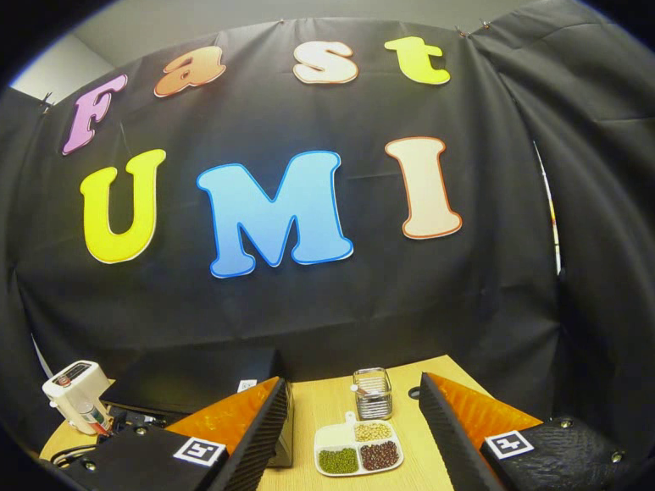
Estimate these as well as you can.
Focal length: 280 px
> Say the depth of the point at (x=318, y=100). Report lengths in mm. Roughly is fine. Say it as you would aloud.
Five hundred ninety-seven millimetres
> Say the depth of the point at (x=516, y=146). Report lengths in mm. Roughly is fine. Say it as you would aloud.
Six hundred seven millimetres
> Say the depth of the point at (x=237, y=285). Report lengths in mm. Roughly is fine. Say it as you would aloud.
Five hundred ninety-five millimetres
